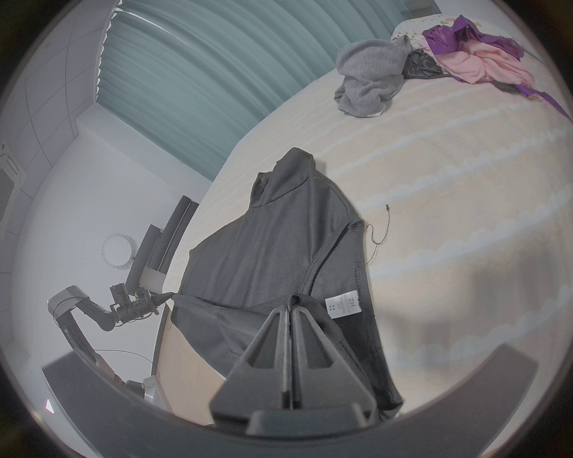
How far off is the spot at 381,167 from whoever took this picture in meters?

0.17 meters.

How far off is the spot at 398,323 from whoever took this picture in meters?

0.09 meters.

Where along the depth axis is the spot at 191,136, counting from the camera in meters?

1.73 meters.

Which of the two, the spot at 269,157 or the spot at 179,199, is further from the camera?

The spot at 179,199.

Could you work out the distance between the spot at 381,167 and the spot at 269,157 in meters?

0.37 meters.

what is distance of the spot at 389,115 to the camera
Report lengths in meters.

0.20 meters.

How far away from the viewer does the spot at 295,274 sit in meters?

0.18 meters.

